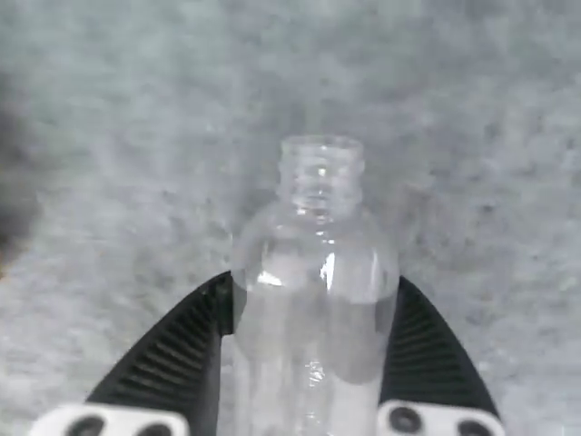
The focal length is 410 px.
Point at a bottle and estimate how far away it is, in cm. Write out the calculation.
Location: (315, 272)
Edges: (234, 286), (397, 286)
Size in the image = 397 - 234 = 163 px
True size ~ 4.8 cm
Distance from the camera = focal length * true size / size in the image = 410 * 4.8 / 163 = 12.1 cm
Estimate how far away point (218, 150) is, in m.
0.114
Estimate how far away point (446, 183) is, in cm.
11.6
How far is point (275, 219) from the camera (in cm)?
11.3
